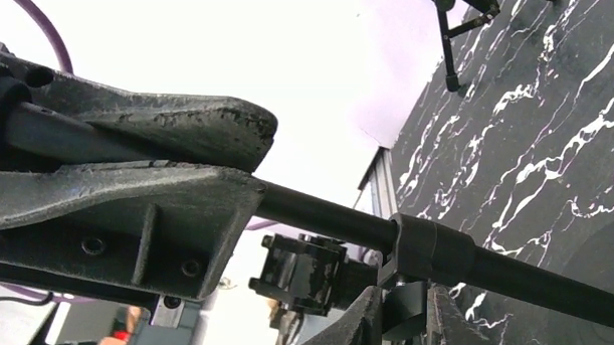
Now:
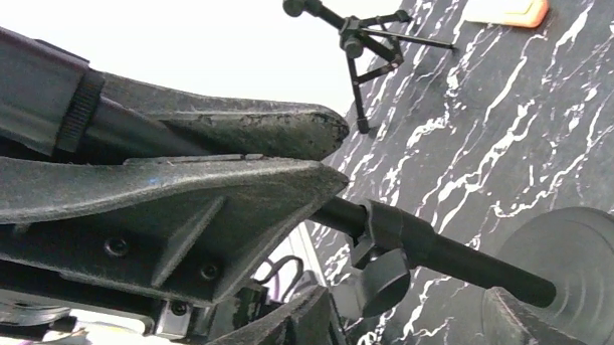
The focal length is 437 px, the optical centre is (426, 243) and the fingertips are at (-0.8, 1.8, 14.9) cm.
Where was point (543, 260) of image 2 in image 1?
out of view
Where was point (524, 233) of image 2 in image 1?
[601, 239]
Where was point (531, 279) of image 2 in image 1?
[598, 295]
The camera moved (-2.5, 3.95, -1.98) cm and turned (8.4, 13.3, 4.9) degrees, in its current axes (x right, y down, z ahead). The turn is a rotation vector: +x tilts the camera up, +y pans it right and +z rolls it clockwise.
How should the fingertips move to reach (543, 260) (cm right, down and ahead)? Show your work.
In image 1: out of view, so can't triangulate
Depth by eye ≈ 27.0 cm
Right of the camera = (x − centre x) × depth ÷ focal length = (543 − 426) × 27.0 ÷ 437 = 7.2 cm
Down from the camera = (y − centre y) × depth ÷ focal length = (260 − 243) × 27.0 ÷ 437 = 1.1 cm
From the fingertips = (right, down, depth) − fingertips = (7.2, 1.1, 27.0) − (-0.8, 1.8, 14.9) = (8.0, -0.7, 12.1) cm
Between the fingers? no
